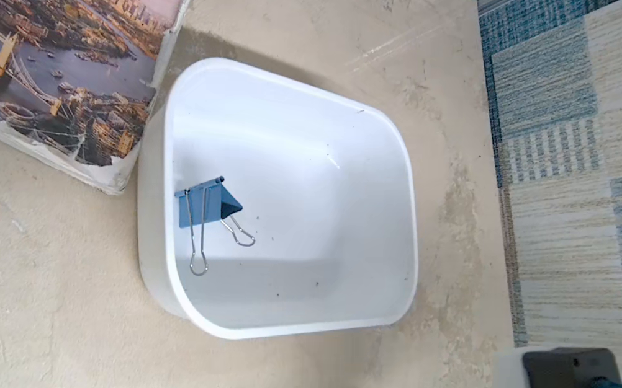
which one closer to camera, the spot at pixel 59,382 or the spot at pixel 359,33? Tell me briefly.
Answer:
The spot at pixel 59,382 is the nearer one.
From this vantage point, how far off is the spot at pixel 488,82? Tell me briefly.
Answer:
It's 31.9 inches away.
How far into the scene is the spot at pixel 102,211, counting from the camera? Tell me briefly.
Answer:
About 9.8 inches.
